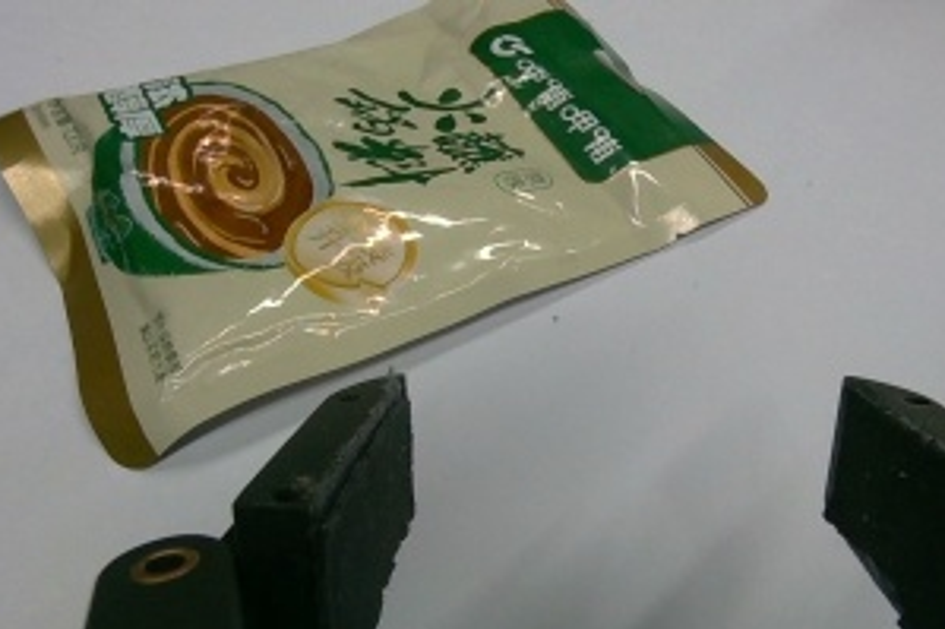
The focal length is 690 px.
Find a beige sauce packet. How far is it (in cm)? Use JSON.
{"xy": [352, 191], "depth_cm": 16.9}
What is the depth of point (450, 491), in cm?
14.1
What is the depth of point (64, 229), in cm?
16.5
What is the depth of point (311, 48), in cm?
21.2
